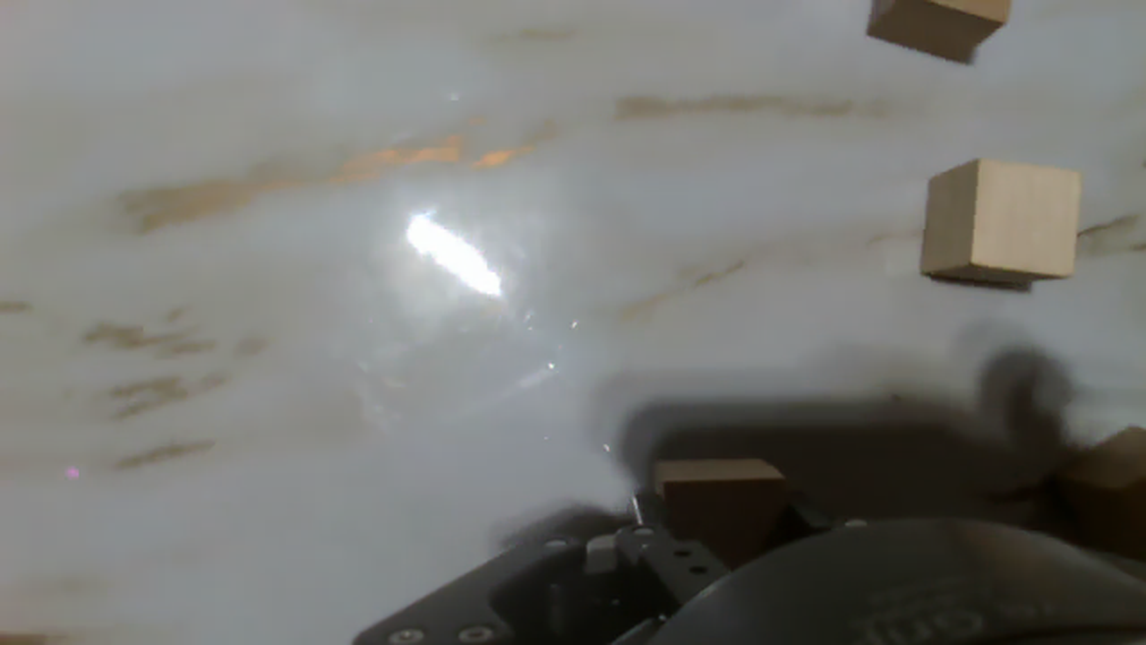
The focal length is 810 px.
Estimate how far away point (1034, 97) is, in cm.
25.6
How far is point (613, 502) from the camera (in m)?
0.246
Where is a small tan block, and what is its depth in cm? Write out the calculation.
Location: (1000, 235)
Endpoints: (995, 280), (1008, 163)
Apparent span = sqrt((1008 - 995)**2 + (280 - 163)**2) = 118 px
Real span ~ 3.3 cm
Distance from the camera = focal length * real span / apparent span = 810 * 3.3 / 118 = 22.7 cm
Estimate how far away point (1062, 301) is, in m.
0.255
